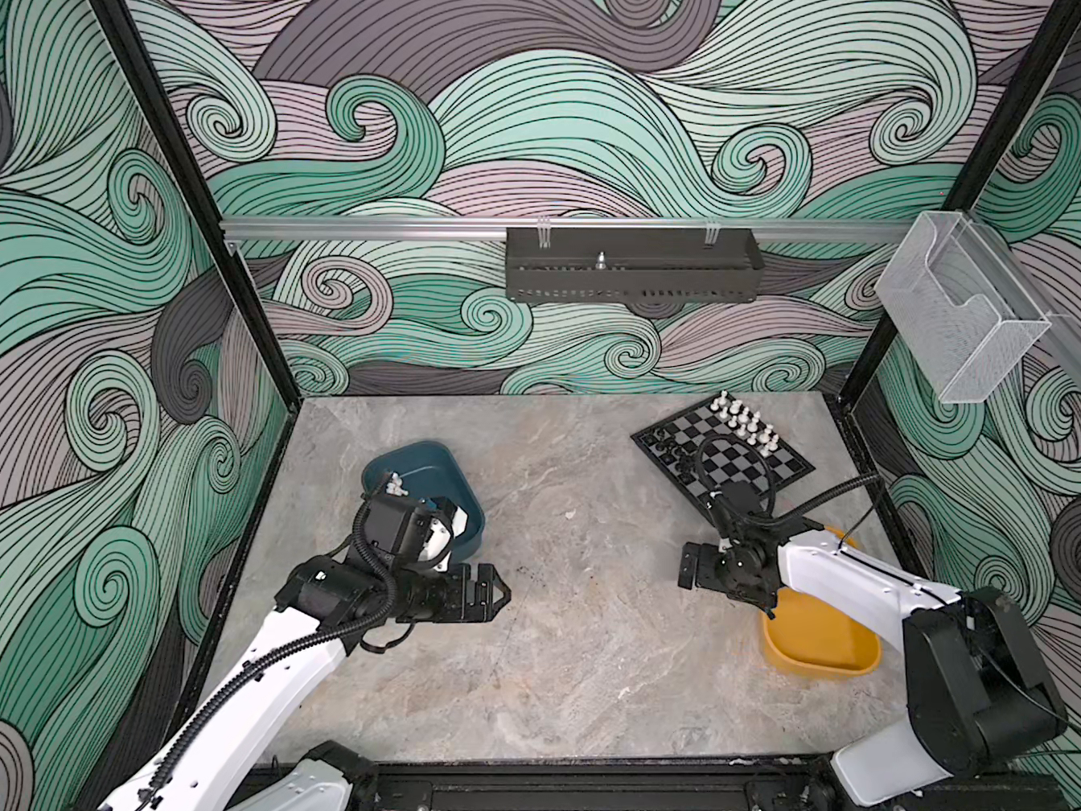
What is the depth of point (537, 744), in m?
0.807
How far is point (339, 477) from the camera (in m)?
1.112
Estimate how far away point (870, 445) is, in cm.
122.8
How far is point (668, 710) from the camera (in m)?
0.836
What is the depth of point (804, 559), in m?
0.616
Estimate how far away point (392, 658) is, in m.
0.886
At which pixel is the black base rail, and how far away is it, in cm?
(746, 804), 75.4 cm
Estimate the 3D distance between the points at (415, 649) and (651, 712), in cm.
36.0
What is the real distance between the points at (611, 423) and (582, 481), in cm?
16.5
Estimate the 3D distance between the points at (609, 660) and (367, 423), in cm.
67.8
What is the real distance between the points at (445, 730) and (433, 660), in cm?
10.4
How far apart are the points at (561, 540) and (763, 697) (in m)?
0.394
